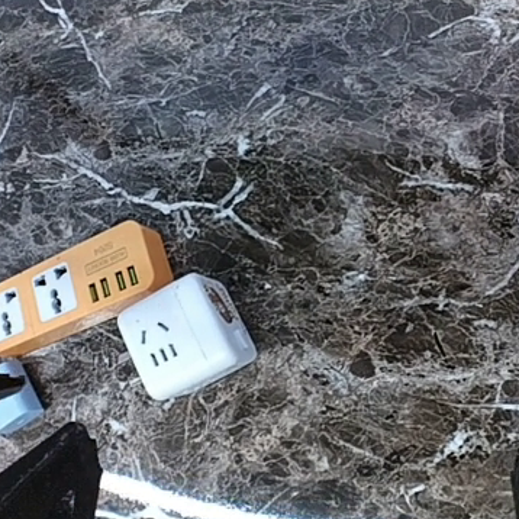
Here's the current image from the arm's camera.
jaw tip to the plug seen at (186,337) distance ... 17.9 cm.
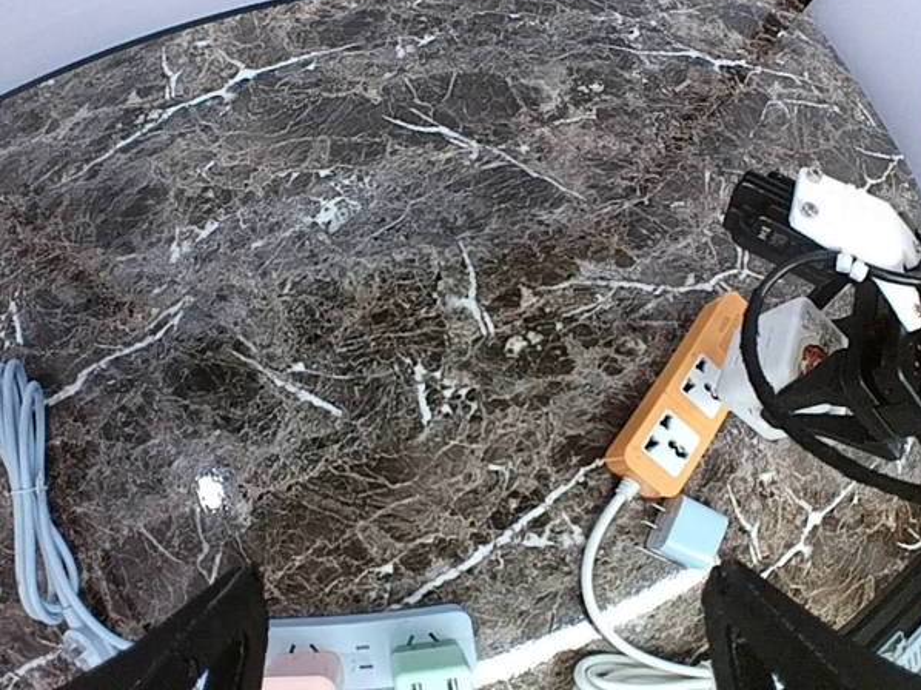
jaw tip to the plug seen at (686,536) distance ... 26.8 cm.
